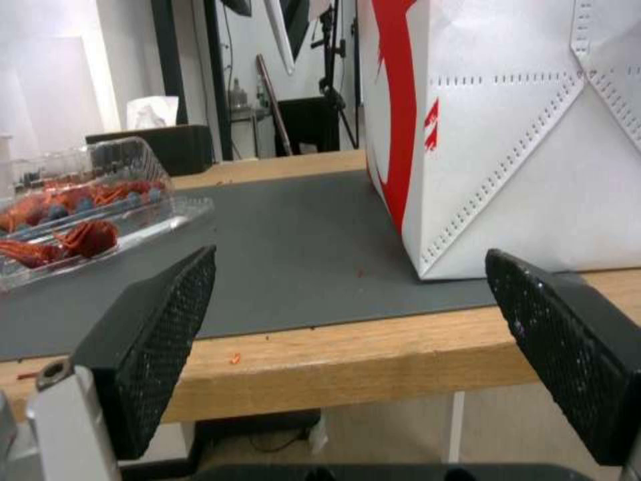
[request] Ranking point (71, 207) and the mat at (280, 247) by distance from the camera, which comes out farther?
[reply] Point (71, 207)
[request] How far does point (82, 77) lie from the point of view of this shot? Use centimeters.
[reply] 70.9cm
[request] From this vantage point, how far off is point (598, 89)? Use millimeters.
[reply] 181mm
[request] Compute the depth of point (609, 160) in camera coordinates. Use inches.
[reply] 7.4in
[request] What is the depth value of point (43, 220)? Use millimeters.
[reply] 375mm
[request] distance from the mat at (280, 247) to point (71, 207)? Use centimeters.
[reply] 29.4cm
